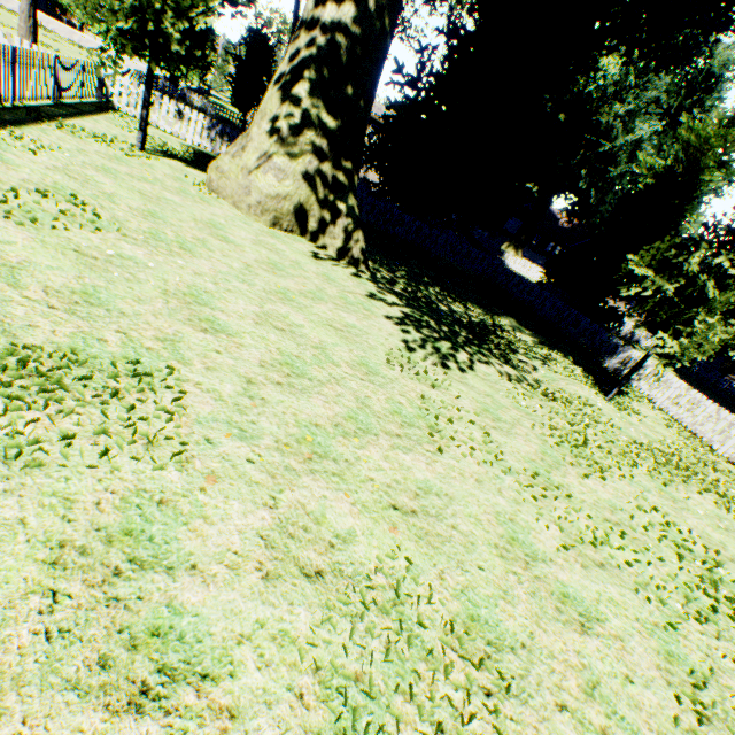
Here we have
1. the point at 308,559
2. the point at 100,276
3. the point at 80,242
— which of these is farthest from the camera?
the point at 80,242

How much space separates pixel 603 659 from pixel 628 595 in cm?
134

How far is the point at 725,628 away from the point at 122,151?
16170 millimetres

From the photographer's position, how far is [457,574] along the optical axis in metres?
3.63

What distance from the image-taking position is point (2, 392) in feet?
9.98

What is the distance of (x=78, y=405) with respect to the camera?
329 cm

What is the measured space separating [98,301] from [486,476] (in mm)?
5656

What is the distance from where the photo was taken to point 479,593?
11.7 ft

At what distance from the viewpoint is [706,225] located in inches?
365

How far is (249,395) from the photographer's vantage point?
4.43m

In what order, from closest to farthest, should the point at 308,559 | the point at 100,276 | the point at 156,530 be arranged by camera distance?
the point at 156,530, the point at 308,559, the point at 100,276

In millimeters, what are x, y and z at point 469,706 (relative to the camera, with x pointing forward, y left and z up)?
(2707, -749, -2500)

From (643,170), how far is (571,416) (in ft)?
87.4

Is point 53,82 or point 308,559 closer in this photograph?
point 308,559

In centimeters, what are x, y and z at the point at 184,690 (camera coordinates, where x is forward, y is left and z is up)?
(211, 105, -186)

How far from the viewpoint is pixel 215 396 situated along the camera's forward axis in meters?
4.15

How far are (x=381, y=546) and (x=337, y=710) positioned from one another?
1305mm

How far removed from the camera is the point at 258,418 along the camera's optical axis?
418 cm

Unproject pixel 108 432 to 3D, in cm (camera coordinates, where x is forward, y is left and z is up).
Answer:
(320, 225, -56)

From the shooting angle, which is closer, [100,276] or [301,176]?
[100,276]

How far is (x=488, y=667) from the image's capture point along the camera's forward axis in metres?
2.98

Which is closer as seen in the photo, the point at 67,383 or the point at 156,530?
the point at 156,530

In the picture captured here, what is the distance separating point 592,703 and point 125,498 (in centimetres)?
424
